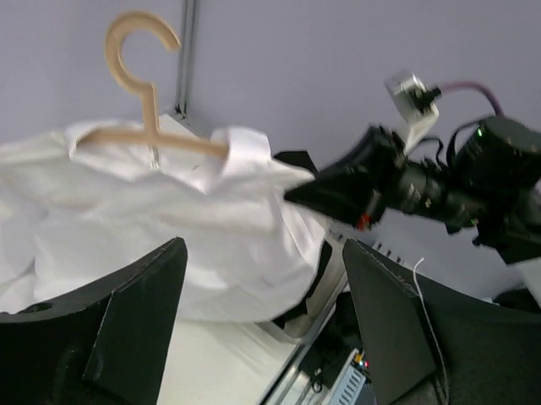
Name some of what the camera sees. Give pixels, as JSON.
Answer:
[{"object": "tan hanger", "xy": [150, 105]}]

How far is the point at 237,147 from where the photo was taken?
0.34 meters

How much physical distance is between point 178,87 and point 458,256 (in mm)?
894

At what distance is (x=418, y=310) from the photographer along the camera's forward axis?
80mm

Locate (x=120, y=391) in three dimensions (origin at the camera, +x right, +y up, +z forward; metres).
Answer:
(-0.038, -0.047, 0.083)

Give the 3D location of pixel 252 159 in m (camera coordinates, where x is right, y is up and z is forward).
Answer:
(-0.020, 0.049, 0.344)

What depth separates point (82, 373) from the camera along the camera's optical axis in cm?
6.6

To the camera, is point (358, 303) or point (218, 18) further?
point (218, 18)

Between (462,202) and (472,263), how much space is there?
530 mm

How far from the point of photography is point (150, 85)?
13.58 inches

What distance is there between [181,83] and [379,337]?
101.7 cm

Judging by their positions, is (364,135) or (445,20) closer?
(364,135)

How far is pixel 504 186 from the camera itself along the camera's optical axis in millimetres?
294

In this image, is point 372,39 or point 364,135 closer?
point 364,135

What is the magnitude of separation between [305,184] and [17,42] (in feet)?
2.01

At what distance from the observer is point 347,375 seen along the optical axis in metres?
0.64

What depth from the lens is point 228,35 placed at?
817 millimetres

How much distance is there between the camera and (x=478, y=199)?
31.9 cm
